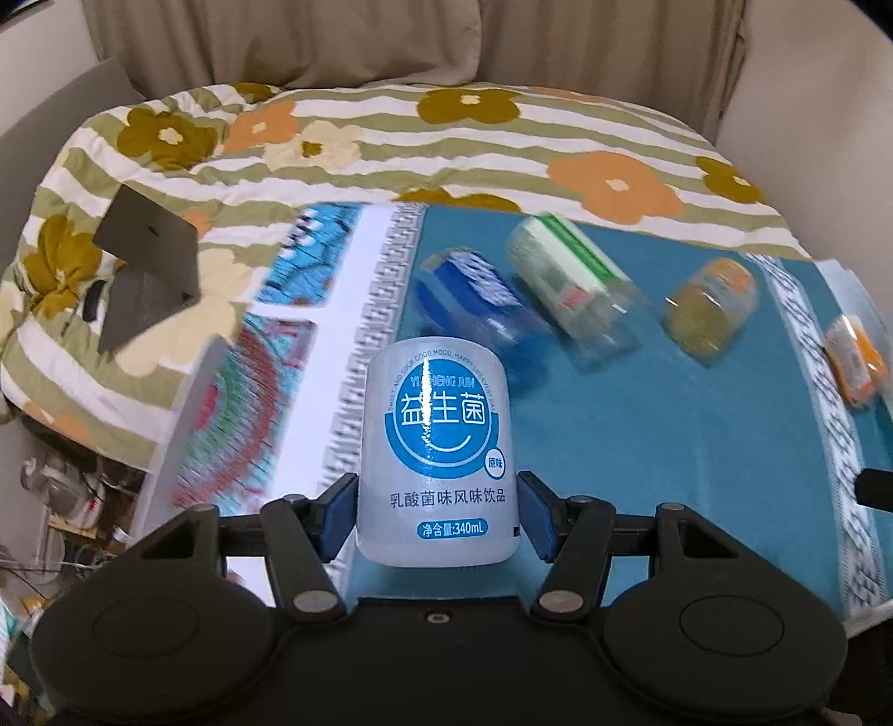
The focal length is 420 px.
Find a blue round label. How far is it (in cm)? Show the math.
Location: (441, 427)
Opposite edges: (415, 471), (472, 373)
Apparent size = √((472 − 415)² + (471 − 373)²) = 113 px
Actual size ≈ 3.7 cm
Depth = focal length × actual size / apparent size = 420 × 3.7 / 113 = 13.8 cm
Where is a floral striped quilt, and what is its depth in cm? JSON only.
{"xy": [240, 157], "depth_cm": 83.8}
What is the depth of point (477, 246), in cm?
36.4
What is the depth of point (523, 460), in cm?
26.1
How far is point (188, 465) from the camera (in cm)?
24.5
